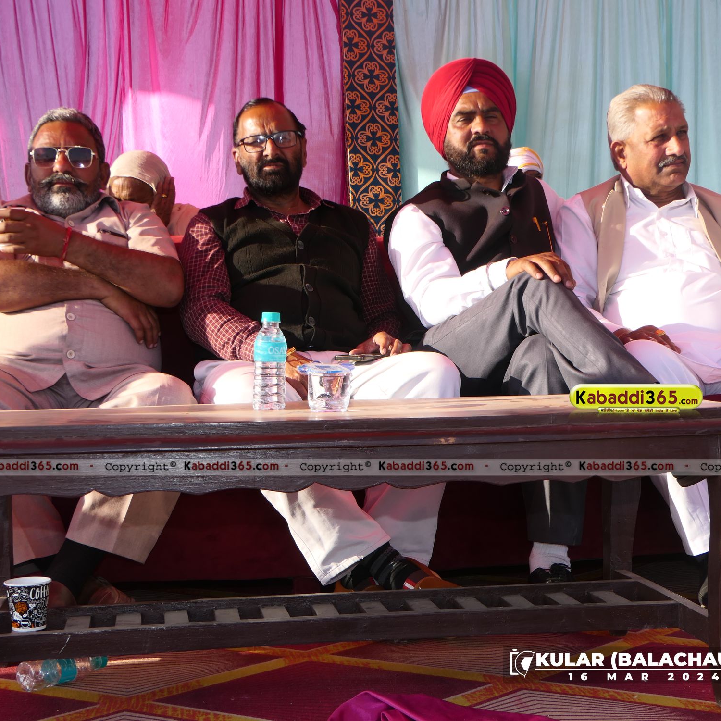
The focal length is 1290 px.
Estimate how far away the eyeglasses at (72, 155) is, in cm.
298.8
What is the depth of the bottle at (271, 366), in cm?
209.0
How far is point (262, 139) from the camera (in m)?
2.99
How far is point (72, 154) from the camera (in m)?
2.96
